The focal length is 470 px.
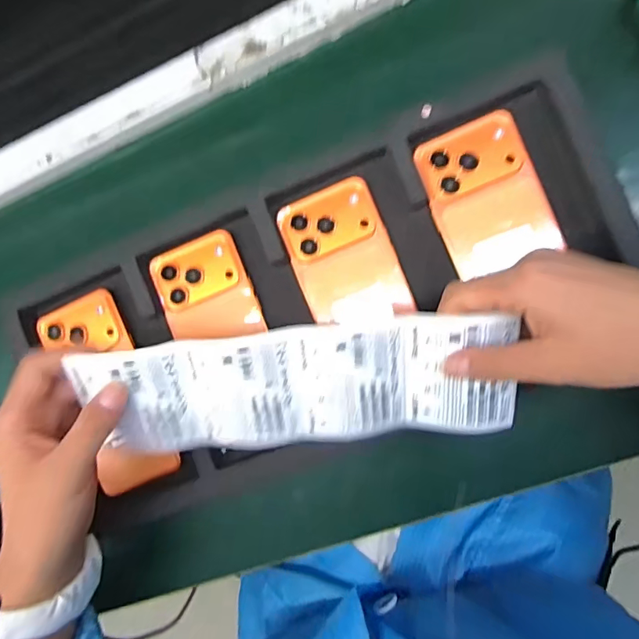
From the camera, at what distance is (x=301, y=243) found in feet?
1.21

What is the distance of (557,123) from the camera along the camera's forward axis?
339 mm

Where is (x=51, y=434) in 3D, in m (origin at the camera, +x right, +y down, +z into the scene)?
(-0.176, 0.075, 0.309)

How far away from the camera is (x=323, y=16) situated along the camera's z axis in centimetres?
36.2

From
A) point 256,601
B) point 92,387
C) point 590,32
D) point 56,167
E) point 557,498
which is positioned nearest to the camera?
point 92,387

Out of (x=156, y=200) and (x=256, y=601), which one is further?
(x=256, y=601)

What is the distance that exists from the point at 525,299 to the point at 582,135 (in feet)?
0.52

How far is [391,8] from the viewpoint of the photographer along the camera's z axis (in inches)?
14.72

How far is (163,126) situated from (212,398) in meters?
0.23

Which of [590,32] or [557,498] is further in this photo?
[557,498]

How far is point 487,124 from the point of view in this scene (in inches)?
13.63

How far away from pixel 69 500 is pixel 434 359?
243 millimetres

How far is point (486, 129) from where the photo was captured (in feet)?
1.14

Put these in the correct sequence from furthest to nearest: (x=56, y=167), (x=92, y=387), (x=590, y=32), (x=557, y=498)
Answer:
(x=557, y=498) → (x=56, y=167) → (x=590, y=32) → (x=92, y=387)

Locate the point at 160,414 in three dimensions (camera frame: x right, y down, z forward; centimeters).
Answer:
(-10.5, 6.3, 31.3)

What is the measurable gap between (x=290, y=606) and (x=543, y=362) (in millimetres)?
381

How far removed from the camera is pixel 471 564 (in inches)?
17.24

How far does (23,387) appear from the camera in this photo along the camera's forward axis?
0.28 metres

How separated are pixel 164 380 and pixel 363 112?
263 mm

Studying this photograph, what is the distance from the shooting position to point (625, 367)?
0.24m

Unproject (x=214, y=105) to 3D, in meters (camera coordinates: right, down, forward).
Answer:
(-0.087, -0.176, 0.389)

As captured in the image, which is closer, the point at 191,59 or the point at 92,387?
the point at 92,387

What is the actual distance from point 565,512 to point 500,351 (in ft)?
0.92
